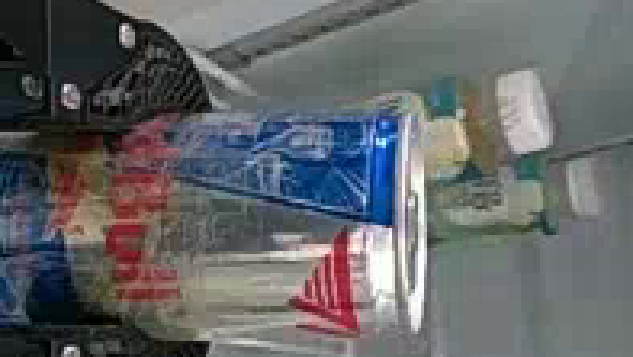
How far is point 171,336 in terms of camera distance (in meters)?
0.163

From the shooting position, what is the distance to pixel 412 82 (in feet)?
1.502

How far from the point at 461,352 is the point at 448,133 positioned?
1.097 feet

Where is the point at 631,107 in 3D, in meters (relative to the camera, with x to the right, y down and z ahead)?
(0.236, -0.054, 0.497)

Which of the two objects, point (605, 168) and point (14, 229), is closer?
point (14, 229)

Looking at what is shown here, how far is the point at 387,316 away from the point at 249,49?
29.1cm

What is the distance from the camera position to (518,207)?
444 mm

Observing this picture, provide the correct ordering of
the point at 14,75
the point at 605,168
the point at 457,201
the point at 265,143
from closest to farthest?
the point at 14,75 < the point at 265,143 < the point at 457,201 < the point at 605,168

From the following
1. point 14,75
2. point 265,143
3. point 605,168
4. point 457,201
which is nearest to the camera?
point 14,75

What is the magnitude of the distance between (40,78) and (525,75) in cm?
24.0

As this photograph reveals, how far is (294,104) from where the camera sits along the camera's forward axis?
0.478 metres

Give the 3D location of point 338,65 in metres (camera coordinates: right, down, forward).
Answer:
(0.015, -0.069, 0.438)

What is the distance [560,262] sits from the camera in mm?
576

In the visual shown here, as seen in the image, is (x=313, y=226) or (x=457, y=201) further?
(x=457, y=201)

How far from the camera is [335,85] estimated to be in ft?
1.502

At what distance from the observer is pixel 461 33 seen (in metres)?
0.409

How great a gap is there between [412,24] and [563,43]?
0.099m

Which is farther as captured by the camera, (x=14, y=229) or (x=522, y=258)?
(x=522, y=258)

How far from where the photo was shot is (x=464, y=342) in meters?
0.604

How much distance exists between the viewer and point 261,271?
0.150 metres

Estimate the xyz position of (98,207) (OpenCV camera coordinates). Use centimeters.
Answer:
(-4.6, 0.7, 15.9)

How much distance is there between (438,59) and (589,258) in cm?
24.6

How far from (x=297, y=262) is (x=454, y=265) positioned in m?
0.506
